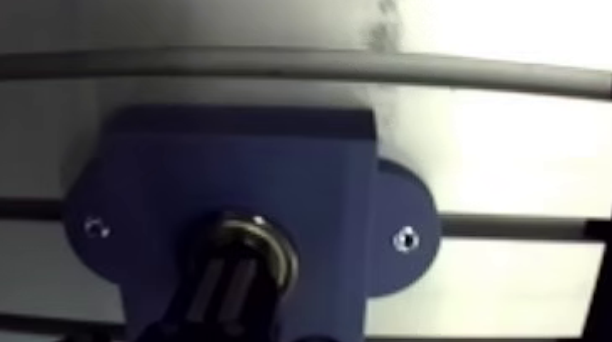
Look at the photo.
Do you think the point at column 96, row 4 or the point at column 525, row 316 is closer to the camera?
the point at column 96, row 4

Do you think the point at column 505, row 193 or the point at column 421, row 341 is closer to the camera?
the point at column 505, row 193

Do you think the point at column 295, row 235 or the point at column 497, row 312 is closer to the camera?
the point at column 295, row 235

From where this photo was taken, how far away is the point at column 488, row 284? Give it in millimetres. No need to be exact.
209 mm

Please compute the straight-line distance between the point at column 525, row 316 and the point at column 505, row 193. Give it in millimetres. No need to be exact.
50 mm

